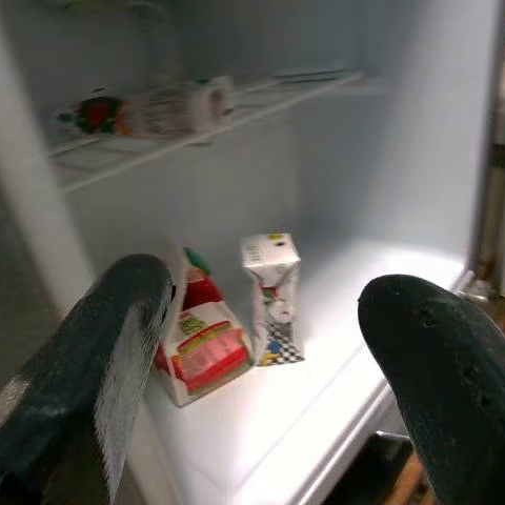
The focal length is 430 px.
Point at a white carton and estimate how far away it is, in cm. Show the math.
Position in the image: (270, 300)
Edges: (267, 233), (284, 364)
Size in pixels = √((284 − 267)² + (364 − 233)²) = 132 px
True size ≈ 11.0 cm
Depth = focal length × true size / size in pixels = 430 × 11.0 / 132 = 35.8 cm
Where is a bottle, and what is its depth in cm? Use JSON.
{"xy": [149, 112], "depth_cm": 31.3}
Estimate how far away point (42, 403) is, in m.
0.057
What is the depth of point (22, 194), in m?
0.135
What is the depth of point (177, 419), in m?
0.325
